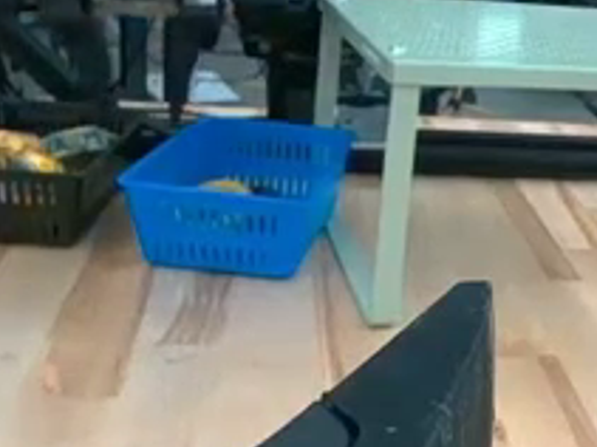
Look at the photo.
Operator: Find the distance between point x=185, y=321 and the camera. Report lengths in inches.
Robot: 21.0 in from the camera.
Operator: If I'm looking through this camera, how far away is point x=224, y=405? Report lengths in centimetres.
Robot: Looks like 45.6 cm.
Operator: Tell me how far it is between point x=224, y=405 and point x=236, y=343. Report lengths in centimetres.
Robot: roughly 5.8 cm
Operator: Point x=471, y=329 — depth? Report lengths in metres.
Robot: Roughly 0.091 m from the viewpoint.
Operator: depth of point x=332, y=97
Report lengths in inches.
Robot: Depth: 28.1 in.
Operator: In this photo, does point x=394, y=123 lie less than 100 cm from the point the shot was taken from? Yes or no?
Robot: Yes.
